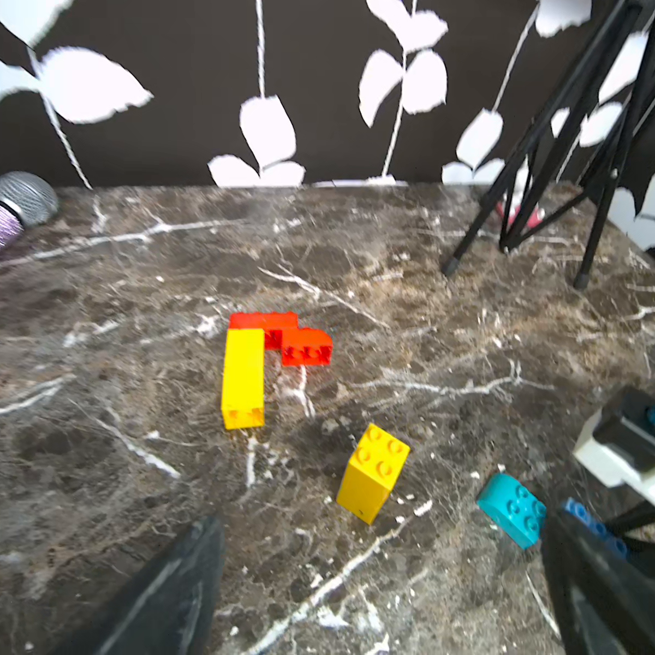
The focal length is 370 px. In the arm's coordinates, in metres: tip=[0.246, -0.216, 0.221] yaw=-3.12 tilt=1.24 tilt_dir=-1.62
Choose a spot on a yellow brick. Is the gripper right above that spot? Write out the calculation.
Yellow brick: pixel (377, 460)
Where the gripper would land: (314, 626)
Error right in the image: about 0.027 m
Error up in the image: about 0.073 m
Image right, in the arm's axes = (cos(yaw), sin(yaw)) = (cos(-3.12), sin(-3.12)) = (-1.000, -0.022)
Image up, in the arm's axes = (-sin(yaw), cos(yaw)) = (0.022, -1.000)
Move = error right * image right + error up * image up = 0.027 * (-1.000, -0.022) + 0.073 * (0.022, -1.000) = (-0.025, -0.074) m
Target = tip + move = (0.246, -0.216) + (-0.025, -0.074) = (0.221, -0.290) m
Length of the move = sqrt((-0.025)^2 + (-0.074)^2) = 0.078 m
Lined up (within 0.02 m)? 0.078 >= 0.02, so no
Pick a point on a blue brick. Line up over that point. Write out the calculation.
Blue brick: pixel (508, 503)
Where the gripper would land: (314, 626)
Error right in the image: about 0.148 m
Error up in the image: about 0.074 m
Image right, in the arm's axes = (cos(yaw), sin(yaw)) = (cos(-3.12), sin(-3.12)) = (-1.000, -0.022)
Image up, in the arm's axes = (-sin(yaw), cos(yaw)) = (0.022, -1.000)
Move = error right * image right + error up * image up = 0.148 * (-1.000, -0.022) + 0.074 * (0.022, -1.000) = (-0.146, -0.077) m
Target = tip + move = (0.246, -0.216) + (-0.146, -0.077) = (0.100, -0.293) m
Length of the move = sqrt((-0.146)^2 + (-0.077)^2) = 0.165 m
Lined up already (within 0.02 m)? 0.165 >= 0.02, so no
